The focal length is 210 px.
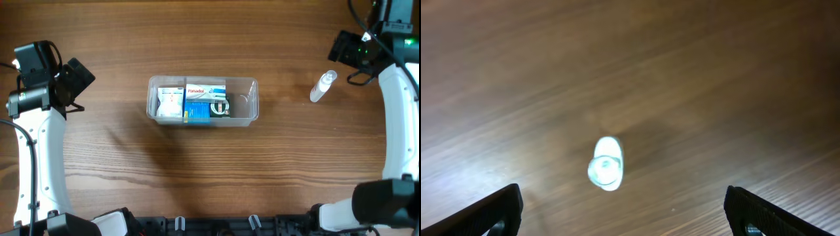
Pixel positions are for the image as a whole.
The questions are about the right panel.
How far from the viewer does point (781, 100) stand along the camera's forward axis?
35.1 centimetres

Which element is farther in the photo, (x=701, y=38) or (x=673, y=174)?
(x=701, y=38)

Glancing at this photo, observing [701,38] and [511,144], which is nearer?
[511,144]

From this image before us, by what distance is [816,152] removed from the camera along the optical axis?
1.125 feet

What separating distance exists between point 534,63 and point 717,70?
1.003 ft

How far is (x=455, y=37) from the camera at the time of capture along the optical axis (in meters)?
0.35

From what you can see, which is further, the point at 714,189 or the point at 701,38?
the point at 701,38

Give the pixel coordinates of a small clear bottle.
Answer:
(605,164)

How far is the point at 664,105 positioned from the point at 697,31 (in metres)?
0.14

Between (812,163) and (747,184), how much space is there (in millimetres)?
113

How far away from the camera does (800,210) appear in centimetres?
33.3

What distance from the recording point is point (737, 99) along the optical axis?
1.149ft

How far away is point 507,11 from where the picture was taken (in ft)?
1.18

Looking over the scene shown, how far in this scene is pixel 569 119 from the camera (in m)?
0.34

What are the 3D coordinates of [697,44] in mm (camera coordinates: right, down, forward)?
(118, -124, 359)

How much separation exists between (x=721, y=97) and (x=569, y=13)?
0.959 ft

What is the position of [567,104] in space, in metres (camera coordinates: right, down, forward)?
(-0.099, -0.021, 0.345)

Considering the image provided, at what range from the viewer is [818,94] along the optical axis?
1.157 feet
